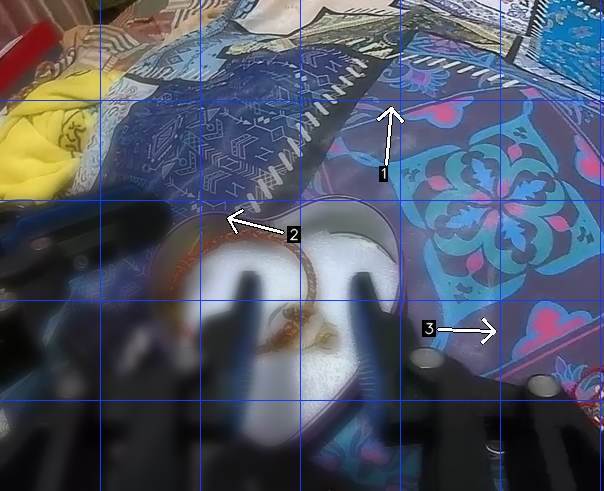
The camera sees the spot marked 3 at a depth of 14.8 cm.
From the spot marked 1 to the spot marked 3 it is 13.1 cm.
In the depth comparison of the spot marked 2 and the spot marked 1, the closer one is the spot marked 2.
